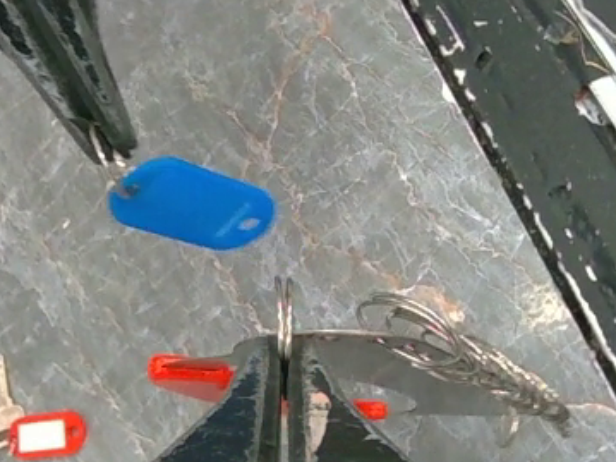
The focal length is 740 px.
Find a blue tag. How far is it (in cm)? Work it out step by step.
Pixel: (181, 201)
Endpoints: (120, 181), (267, 230)
Size in pixels = sqrt((267 - 120)**2 + (230 - 181)**2) = 155 px
Real size ~ 3.5 cm
Distance = focal length * real size / size in pixels = 740 * 3.5 / 155 = 16.7 cm
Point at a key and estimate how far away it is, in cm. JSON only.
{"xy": [4, 411], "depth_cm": 40.8}
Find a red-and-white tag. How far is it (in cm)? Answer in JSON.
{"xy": [50, 433], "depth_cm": 38.5}
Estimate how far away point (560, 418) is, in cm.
29.3
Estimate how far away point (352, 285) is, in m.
0.35
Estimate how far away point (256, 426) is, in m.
0.10
